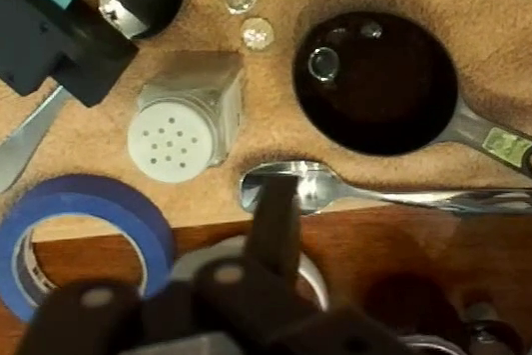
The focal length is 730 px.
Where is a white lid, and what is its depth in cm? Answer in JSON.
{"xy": [171, 141], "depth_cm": 34.3}
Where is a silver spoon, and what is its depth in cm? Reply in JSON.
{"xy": [449, 200], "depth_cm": 46.7}
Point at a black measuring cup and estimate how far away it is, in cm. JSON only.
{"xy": [373, 80], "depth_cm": 43.6}
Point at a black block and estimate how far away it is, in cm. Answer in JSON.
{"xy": [29, 24], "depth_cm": 37.5}
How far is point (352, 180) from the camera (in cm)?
46.2
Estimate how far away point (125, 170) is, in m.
0.46
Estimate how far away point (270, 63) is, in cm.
43.7
